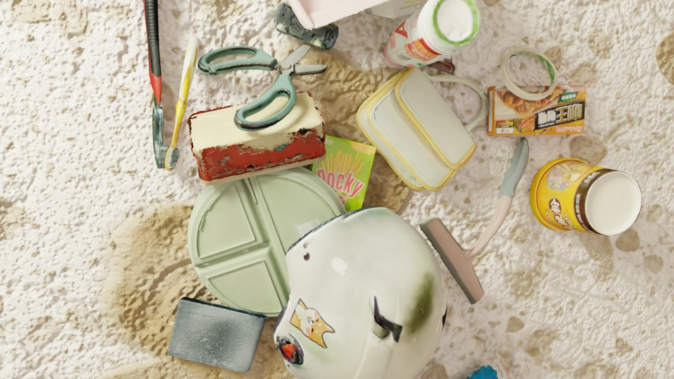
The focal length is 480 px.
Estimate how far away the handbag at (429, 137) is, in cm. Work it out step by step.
Edges: (387, 163), (479, 85)
Actual size across the line of sight ≈ 17.4 cm
Size in the image = √((479 − 387)² + (163 − 85)²) = 121 px
Distance from the camera = focal length × actual size ÷ size in the image = 480 × 17.4 ÷ 121 = 69.0 cm
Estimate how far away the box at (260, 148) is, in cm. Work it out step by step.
Edges: (191, 151), (324, 124)
Actual size across the line of sight ≈ 17.5 cm
Size in the image = √((324 − 191)² + (151 − 124)²) = 136 px
Distance from the camera = focal length × actual size ÷ size in the image = 480 × 17.5 ÷ 136 = 61.8 cm
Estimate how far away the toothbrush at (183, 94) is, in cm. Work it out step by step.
Edges: (195, 35), (169, 170)
Actual size across the line of sight ≈ 17.6 cm
Size in the image = √((195 − 169)² + (170 − 35)²) = 137 px
Distance from the camera = focal length × actual size ÷ size in the image = 480 × 17.6 ÷ 137 = 61.7 cm
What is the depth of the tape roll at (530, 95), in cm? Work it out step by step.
Edges: (501, 74), (557, 74)
Actual size across the line of sight ≈ 8.3 cm
Size in the image = 557 − 501 = 56 px
Distance from the camera = focal length × actual size ÷ size in the image = 480 × 8.3 ÷ 56 = 71.1 cm
